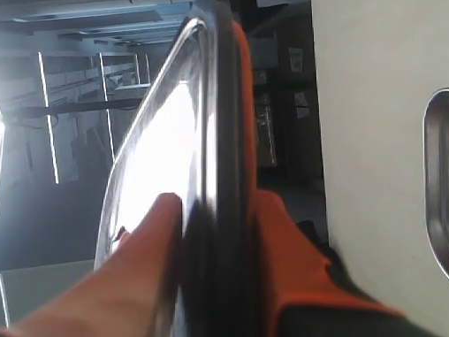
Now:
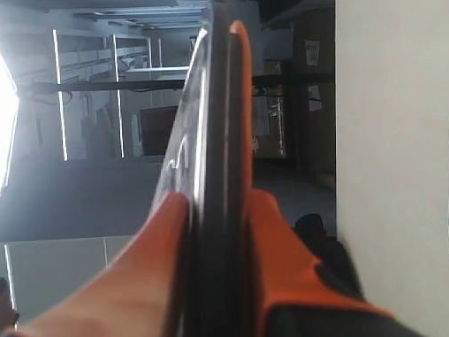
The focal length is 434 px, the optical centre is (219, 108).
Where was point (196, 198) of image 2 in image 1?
moved
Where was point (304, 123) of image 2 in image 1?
[293, 130]
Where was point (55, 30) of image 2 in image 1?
[40, 52]
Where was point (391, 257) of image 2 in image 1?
[380, 259]
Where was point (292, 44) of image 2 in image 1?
[276, 53]
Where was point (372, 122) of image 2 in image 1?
[353, 126]
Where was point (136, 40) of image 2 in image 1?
[123, 57]
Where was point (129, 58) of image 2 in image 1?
[117, 76]
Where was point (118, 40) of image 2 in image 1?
[105, 58]
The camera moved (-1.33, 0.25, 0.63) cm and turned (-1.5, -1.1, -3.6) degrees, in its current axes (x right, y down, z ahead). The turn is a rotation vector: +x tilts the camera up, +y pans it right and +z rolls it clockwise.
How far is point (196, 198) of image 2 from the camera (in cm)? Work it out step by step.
In image 1: it moved, so can't triangulate
Depth by eye ≈ 9.7 cm
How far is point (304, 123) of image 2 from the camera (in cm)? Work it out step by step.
In image 1: (293, 130)
Lens distortion: small
With the camera's turn undone = (293, 130) rotated by (1.5, 1.1, 3.6) degrees = (300, 124)
Parallax in x = 300 - 304 = -4 px, too small to triangulate
Depth by eye ≈ 192.6 cm
